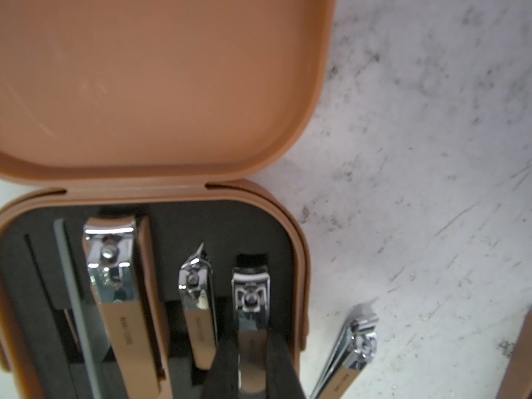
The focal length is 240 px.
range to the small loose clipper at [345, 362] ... 11.1 cm
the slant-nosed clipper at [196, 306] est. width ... 1.2 cm
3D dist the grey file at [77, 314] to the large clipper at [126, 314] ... 2.2 cm
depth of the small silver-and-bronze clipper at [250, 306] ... 8.4 cm
